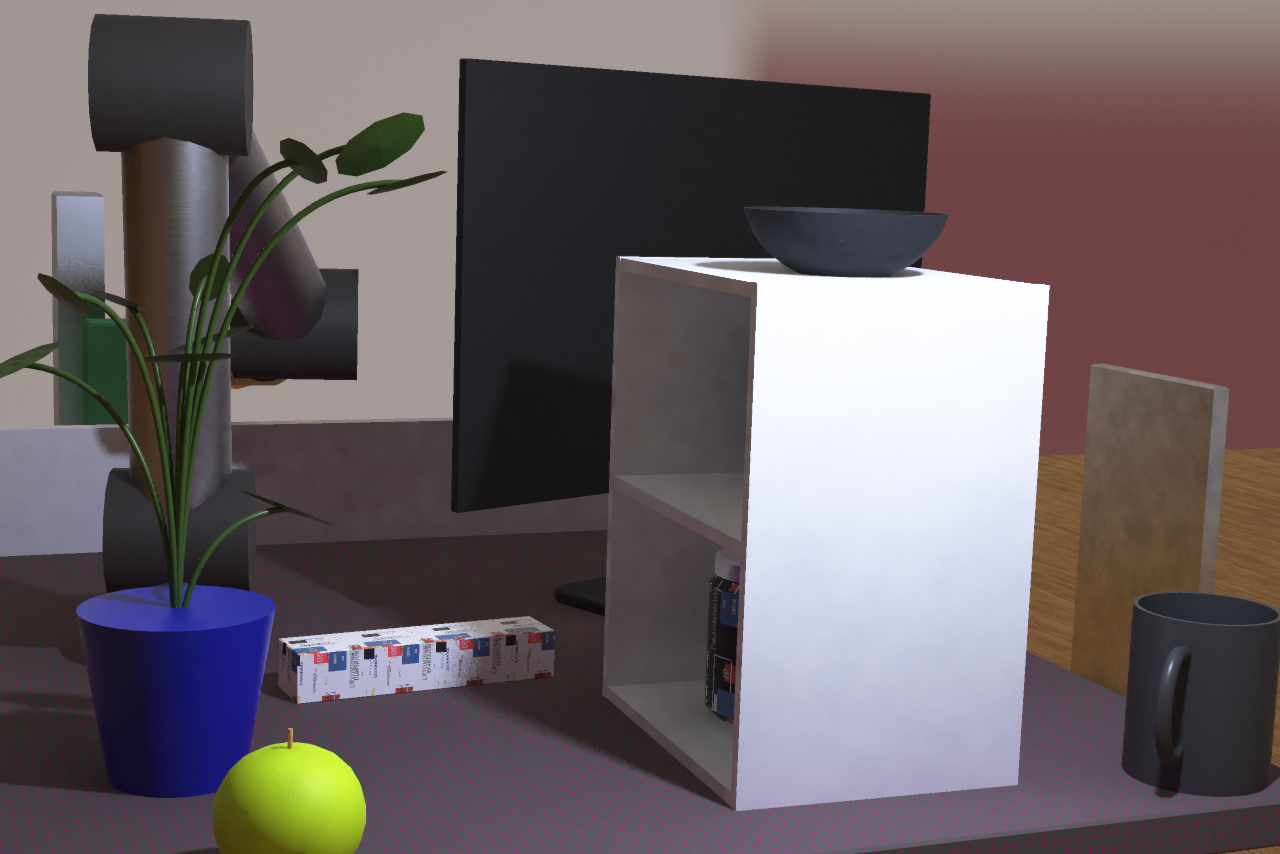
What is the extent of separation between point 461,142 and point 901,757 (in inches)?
22.05

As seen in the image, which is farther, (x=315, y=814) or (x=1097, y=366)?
(x=1097, y=366)

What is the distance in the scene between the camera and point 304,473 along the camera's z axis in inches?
70.62

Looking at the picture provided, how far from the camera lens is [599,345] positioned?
4.916 feet

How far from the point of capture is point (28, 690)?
129.3 cm

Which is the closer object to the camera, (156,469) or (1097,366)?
(156,469)

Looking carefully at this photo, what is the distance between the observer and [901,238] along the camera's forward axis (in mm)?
1117

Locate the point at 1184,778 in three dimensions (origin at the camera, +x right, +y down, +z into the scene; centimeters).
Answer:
(33.5, 21.6, 115.6)

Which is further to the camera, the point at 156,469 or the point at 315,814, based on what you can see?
the point at 156,469

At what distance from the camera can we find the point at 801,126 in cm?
162.9

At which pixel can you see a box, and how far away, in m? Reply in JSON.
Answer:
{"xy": [414, 659], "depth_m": 1.316}

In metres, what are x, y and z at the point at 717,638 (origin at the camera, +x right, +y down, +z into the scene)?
(0.051, 0.139, 1.238)

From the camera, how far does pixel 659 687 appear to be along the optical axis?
1.32 meters

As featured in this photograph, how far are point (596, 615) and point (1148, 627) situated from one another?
527mm

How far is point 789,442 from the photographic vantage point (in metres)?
1.08

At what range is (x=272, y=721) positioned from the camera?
1241 mm

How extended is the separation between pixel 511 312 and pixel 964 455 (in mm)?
441

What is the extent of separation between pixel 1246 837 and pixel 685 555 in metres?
0.41
